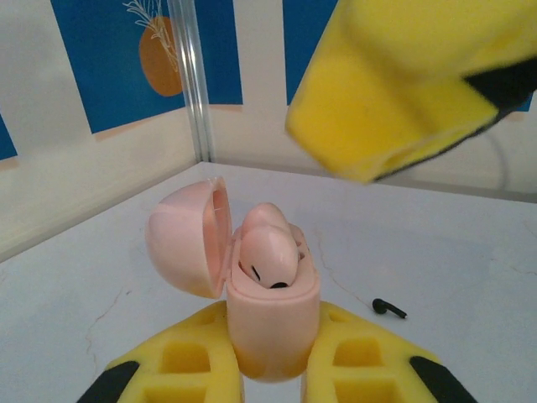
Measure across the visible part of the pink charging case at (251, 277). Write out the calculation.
True span ≈ 4.6 cm
Edges: (178, 189), (310, 348)
Span in the image = sqrt((310 - 178)^2 + (348 - 189)^2) = 207 px
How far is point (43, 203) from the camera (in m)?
0.530
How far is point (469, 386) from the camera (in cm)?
25.2
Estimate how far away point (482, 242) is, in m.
0.419
